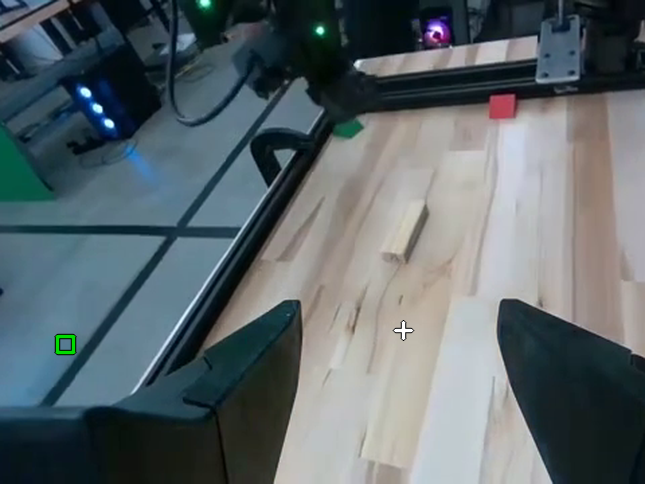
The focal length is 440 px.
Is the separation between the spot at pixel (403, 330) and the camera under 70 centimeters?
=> Yep.
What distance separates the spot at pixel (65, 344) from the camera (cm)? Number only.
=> 190.4
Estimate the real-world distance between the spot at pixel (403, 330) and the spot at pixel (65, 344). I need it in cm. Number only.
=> 194.8
